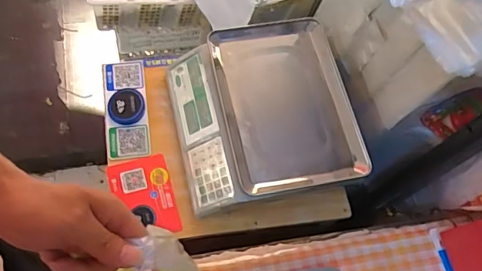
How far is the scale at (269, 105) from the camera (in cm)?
92.9
